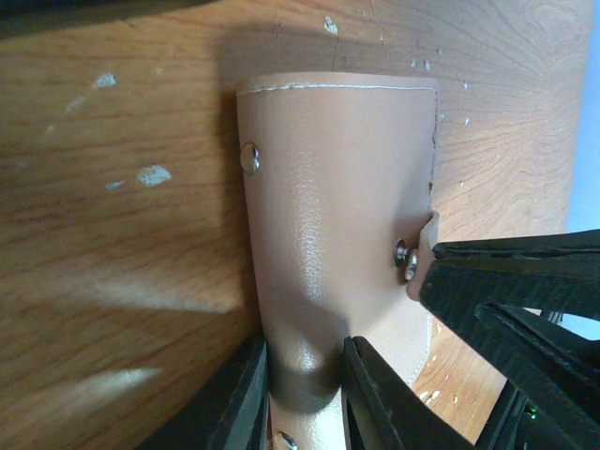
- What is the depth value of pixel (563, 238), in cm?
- 9.2 centimeters, roughly.
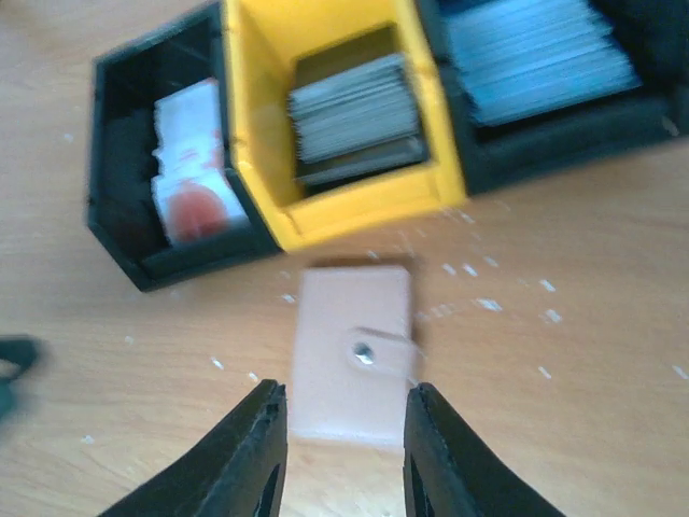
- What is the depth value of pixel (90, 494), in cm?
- 32.0 centimeters, roughly.
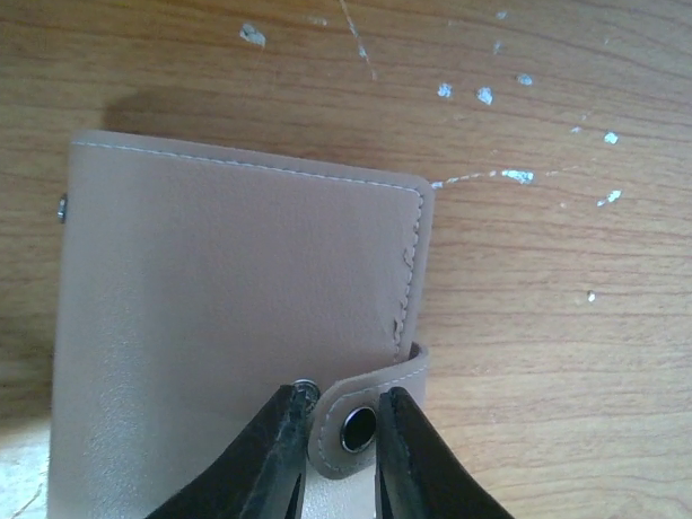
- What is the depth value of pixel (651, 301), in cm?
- 14.8 centimeters, roughly.
